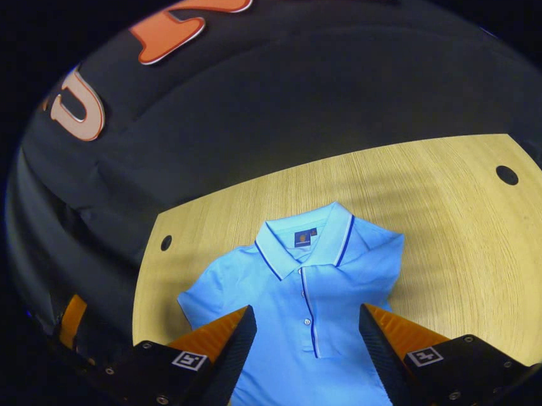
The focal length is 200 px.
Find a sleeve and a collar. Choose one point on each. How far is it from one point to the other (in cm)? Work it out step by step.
Sleeve: at (200, 301), depth ~ 33.8 cm
Collar: at (333, 239), depth ~ 30.9 cm
Offset in the image plane ~ 28.7 cm
Depth offset = 33.8 - 30.9 = 2.9 cm
Distance = sqrt(offset in the image plane**2 + depth offset**2) = sqrt(28.7**2 + 2.9**2) = 28.8 cm
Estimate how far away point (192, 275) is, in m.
0.389
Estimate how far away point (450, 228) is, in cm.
25.3
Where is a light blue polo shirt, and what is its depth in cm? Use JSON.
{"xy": [318, 265], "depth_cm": 29.1}
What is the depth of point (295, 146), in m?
0.390
